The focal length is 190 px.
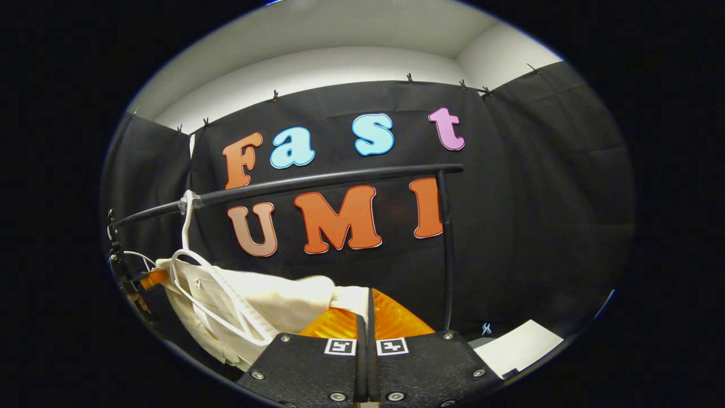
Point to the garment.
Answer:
[272, 306]

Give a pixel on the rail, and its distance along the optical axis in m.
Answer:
(318, 181), 0.239 m

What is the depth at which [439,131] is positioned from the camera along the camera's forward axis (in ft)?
2.74

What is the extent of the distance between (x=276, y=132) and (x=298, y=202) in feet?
1.54

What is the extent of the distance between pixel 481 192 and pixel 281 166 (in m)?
1.06

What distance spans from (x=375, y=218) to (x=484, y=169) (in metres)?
0.69

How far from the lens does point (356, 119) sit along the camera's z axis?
33.07 inches

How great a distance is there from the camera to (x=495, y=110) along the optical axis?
0.78 m

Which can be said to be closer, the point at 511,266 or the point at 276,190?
the point at 276,190

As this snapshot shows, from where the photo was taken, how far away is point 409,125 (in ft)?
2.76

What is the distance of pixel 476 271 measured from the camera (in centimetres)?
83.1

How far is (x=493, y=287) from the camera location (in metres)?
0.83

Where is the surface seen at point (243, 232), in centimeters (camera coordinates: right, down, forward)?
(-64.7, 14.3, 80.8)

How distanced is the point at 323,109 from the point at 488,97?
1.12 meters

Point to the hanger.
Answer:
(216, 294)

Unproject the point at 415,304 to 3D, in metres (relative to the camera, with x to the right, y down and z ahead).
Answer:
(0.277, 0.584, 0.815)

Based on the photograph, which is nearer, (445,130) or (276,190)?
(276,190)

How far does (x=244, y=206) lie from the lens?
804mm

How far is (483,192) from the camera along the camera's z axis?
2.709 feet
